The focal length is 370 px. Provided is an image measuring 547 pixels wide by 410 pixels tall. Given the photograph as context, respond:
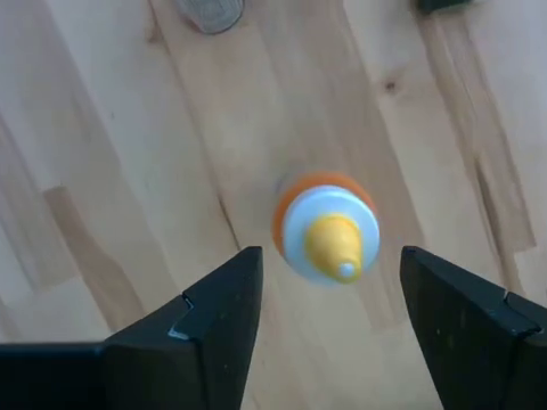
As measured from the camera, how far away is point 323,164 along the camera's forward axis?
0.624 ft

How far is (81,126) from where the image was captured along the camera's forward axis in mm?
194

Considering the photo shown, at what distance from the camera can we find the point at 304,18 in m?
0.180

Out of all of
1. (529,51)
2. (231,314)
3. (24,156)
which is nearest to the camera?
(231,314)

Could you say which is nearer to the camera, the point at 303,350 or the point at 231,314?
the point at 231,314

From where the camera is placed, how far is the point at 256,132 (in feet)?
0.623

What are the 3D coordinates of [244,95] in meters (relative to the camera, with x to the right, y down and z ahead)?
(-0.014, -0.055, 0.187)

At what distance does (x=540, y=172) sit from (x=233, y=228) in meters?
0.163

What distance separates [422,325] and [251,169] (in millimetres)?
124

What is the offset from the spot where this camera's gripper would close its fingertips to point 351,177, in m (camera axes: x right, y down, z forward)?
(0.021, -0.033, 0.083)

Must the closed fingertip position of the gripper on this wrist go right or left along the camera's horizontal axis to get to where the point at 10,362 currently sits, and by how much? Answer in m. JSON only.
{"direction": "left", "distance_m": 0.044}

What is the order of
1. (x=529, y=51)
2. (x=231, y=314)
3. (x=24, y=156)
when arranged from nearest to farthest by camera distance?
(x=231, y=314) < (x=529, y=51) < (x=24, y=156)

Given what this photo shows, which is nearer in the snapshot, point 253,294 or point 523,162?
point 253,294

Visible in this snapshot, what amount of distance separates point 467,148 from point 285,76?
0.332 feet

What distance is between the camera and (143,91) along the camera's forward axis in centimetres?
18.9

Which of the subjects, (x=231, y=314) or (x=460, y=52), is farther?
(x=460, y=52)

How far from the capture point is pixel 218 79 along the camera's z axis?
0.612ft

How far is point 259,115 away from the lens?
189 mm

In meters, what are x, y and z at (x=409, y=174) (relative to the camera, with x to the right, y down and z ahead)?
(0.071, -0.016, 0.188)

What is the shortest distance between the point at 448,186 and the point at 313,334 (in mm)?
105

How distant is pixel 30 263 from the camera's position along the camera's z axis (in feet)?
0.674

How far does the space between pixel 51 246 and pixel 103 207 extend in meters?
0.035

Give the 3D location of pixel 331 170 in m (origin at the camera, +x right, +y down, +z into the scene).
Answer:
(0.030, -0.018, 0.190)

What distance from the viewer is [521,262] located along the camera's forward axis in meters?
0.187

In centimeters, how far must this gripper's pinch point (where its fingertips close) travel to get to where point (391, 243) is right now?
9.2

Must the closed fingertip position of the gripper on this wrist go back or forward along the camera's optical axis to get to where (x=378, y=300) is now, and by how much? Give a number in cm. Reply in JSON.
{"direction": "forward", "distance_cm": 8.4}
